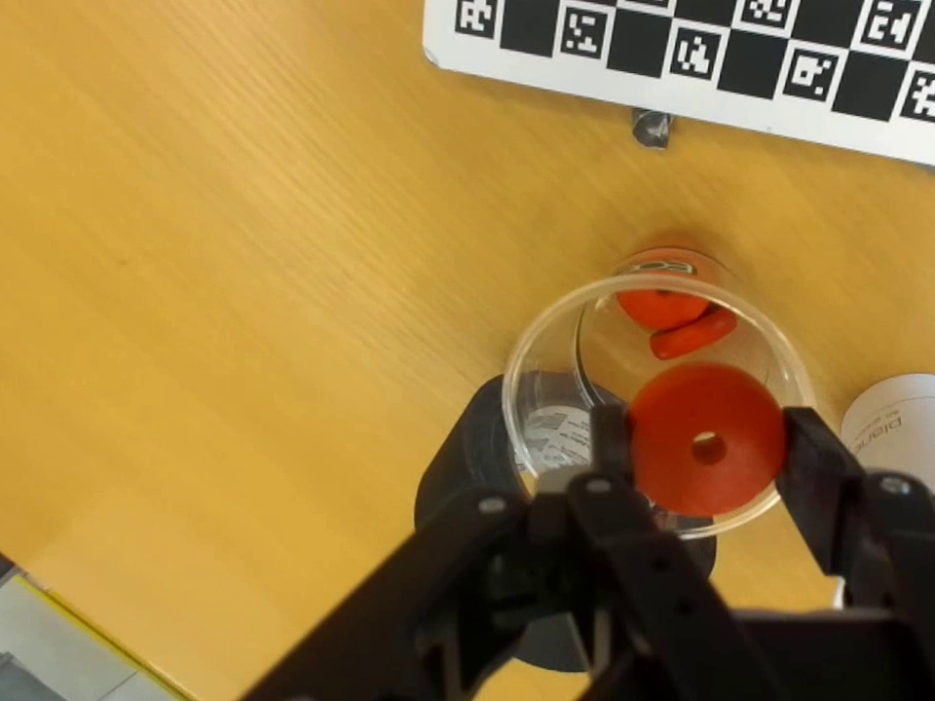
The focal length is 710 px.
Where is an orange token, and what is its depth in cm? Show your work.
Position in the image: (704, 412)
Opposite edges: (706, 363), (706, 517)
Span in pixels = 517 - 363 = 154 px
Real span: about 3.5 cm
Depth = focal length * real span / span in pixels = 710 * 3.5 / 154 = 16.1 cm
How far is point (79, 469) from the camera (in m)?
0.456
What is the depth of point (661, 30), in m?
0.248
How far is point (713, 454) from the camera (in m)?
0.162
